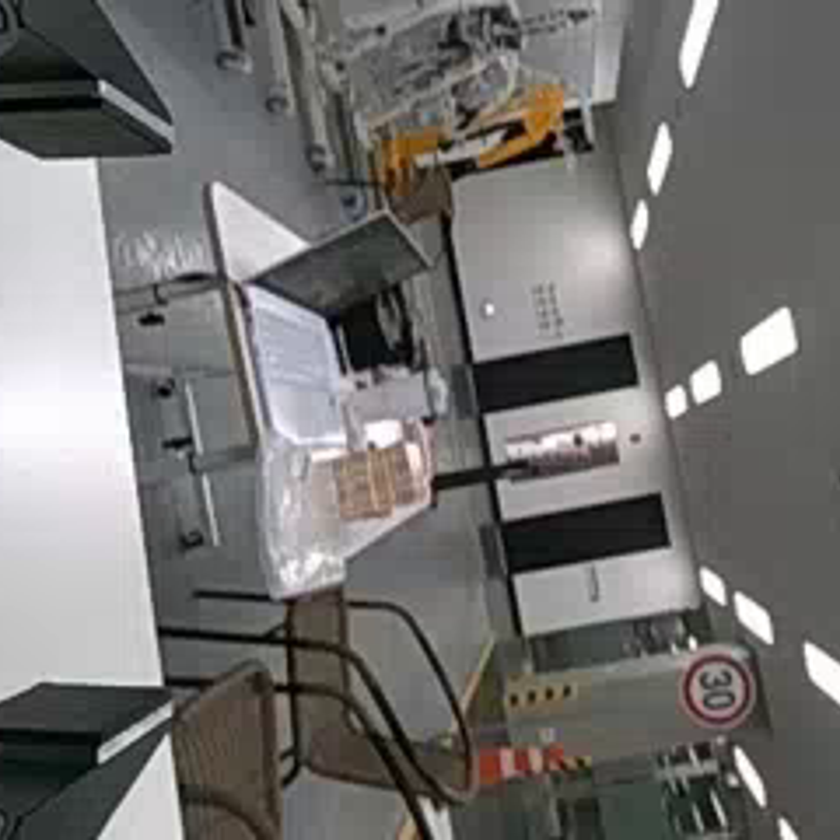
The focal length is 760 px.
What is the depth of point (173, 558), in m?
2.089
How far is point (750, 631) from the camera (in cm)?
761.9
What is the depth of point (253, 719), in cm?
145.2
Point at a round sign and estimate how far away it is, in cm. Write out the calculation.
Pixel: (719, 680)
Edge pixels: (684, 691), (754, 691)
Apparent size = 754 - 684 = 70 px
Real size ≈ 43.1 cm
Depth = focal length · real size / apparent size = 760 · 43.1 / 70 = 467.9 cm
